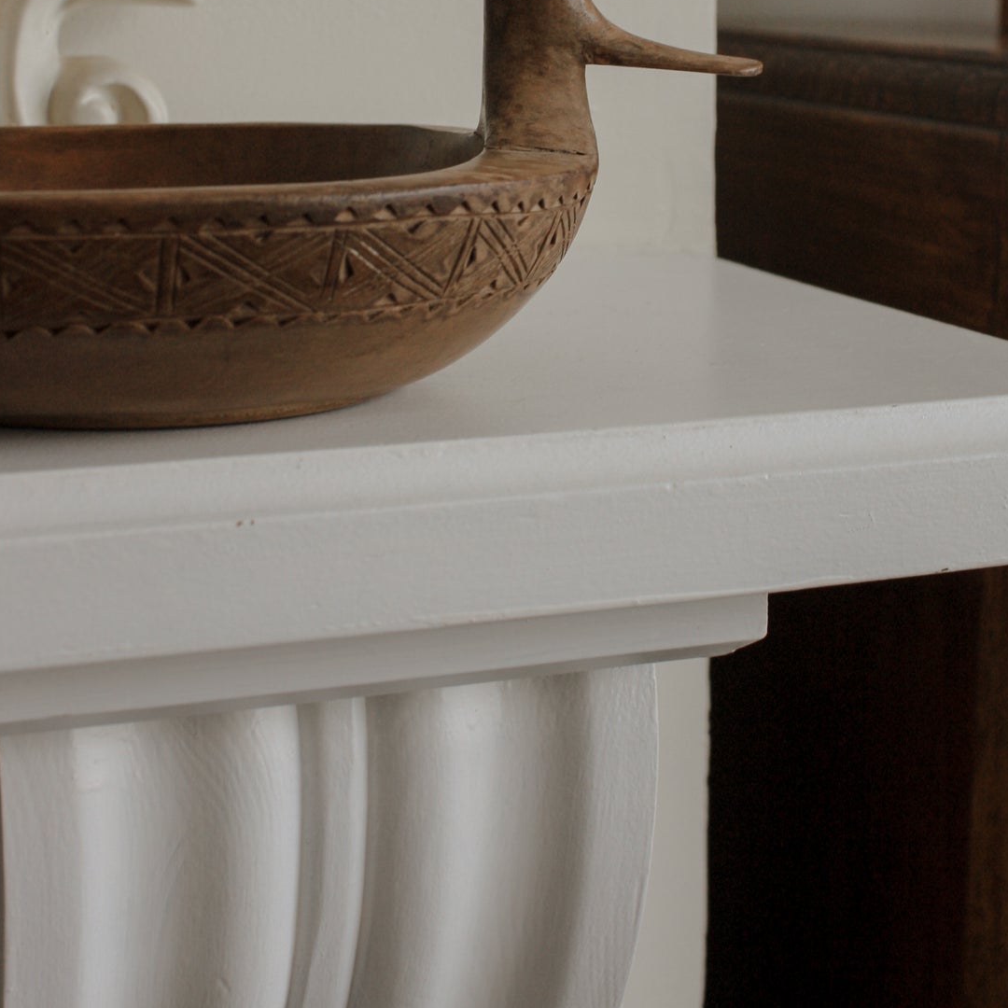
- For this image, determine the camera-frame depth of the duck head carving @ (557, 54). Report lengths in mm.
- 824 millimeters
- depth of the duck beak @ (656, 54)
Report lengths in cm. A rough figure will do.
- 83 centimeters
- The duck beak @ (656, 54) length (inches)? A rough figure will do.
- 2 inches
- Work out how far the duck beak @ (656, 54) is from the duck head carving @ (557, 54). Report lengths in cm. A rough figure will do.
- 3 centimeters
